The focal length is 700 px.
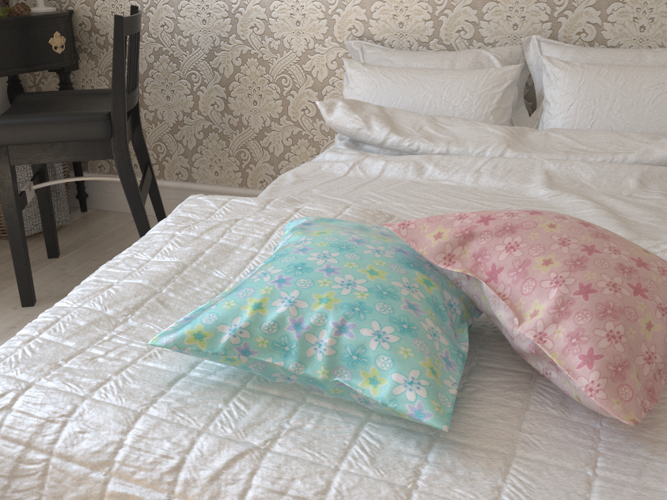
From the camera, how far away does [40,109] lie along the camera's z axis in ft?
7.03

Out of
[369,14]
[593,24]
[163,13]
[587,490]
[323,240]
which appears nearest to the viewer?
[587,490]

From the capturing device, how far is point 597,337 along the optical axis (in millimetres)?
749

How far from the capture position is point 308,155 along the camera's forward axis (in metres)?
2.56

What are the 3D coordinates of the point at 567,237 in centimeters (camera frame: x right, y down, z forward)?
(29, -2, 86)

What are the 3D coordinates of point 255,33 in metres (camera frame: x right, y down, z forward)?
(-0.28, -0.77, 2.44)

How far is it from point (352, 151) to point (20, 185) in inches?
54.6

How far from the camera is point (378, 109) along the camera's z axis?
1.90 m

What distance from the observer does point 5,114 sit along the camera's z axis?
2.10 m

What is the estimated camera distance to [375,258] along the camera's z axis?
89 centimetres

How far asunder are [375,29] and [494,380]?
1.68 m

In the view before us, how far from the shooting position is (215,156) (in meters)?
2.70

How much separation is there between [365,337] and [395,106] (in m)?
1.33

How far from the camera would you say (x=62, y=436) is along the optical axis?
825mm

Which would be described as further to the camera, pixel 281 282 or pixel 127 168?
pixel 127 168

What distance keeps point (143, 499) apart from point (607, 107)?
1.53 m

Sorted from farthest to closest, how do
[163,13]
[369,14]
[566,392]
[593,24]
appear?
[163,13] > [369,14] > [593,24] > [566,392]

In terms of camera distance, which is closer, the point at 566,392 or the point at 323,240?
the point at 566,392

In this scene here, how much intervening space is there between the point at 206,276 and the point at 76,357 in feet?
0.84

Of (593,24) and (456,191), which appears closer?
(456,191)

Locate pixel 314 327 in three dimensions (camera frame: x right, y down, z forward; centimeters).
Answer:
(-2, 9, 82)

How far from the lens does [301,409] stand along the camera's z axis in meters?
0.82

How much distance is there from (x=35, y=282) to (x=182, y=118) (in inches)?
31.7
